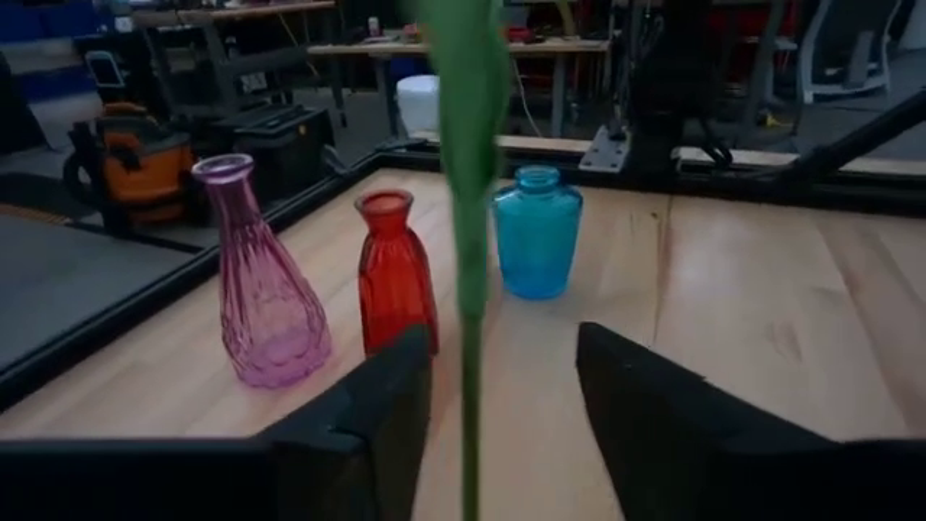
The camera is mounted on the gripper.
Input: Suppose a straight sweep across the picture passes the blue vase located at (536,204) and then the red vase located at (397,294). Does it end on the left or right side?
Output: Left
Input: A person stands opposite the camera, facing it. Is 'reach right from the blue vase located at (536,204)' the right advice for getting the red vase located at (397,294)?
Output: Yes
Input: Would the pink vase located at (275,326) be on the left or right hand side of a person facing the camera head-on?
Output: Right
